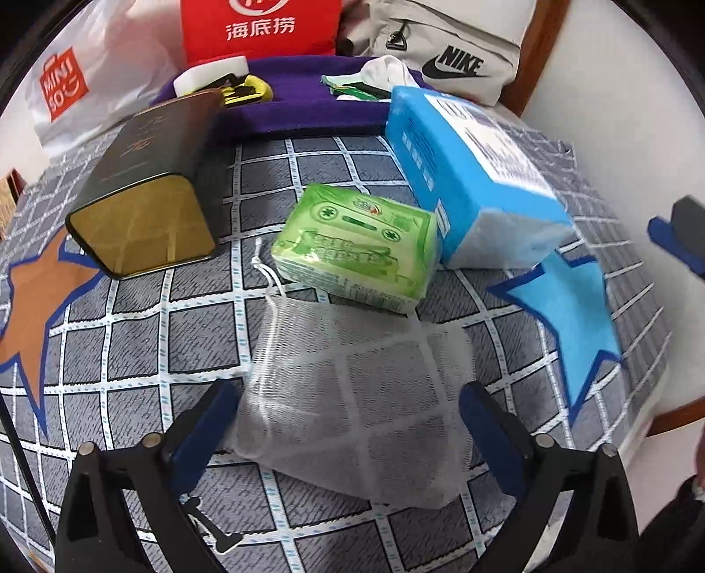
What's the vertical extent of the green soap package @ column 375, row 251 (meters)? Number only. 0.025
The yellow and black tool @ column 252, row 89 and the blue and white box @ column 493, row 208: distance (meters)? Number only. 0.259
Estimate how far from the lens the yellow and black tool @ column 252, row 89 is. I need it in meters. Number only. 0.198
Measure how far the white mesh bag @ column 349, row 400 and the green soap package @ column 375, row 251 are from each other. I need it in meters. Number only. 0.067
